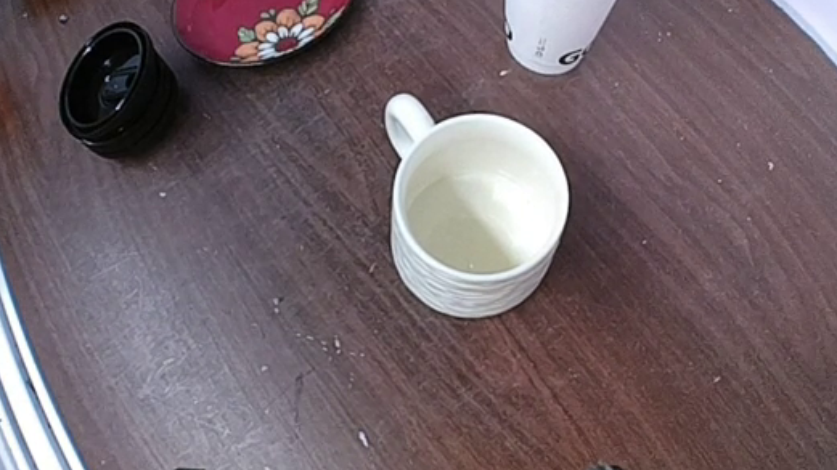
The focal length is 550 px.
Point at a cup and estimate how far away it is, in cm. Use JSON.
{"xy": [481, 185], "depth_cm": 32.4}
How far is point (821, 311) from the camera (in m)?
0.309
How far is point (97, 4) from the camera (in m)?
0.458
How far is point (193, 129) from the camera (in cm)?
39.5
